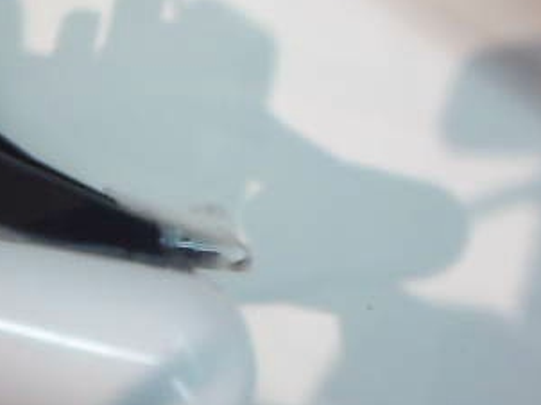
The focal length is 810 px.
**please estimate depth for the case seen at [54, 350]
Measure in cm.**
It's roughly 8.2 centimetres from the lens.

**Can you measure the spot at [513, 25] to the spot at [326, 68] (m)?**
approx 0.047 metres

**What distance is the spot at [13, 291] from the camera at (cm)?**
Roughly 8.3 centimetres.

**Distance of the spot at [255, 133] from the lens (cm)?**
Roughly 22.6 centimetres.

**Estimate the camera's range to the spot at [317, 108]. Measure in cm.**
21.9 centimetres, roughly.

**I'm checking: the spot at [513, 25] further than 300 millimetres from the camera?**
No

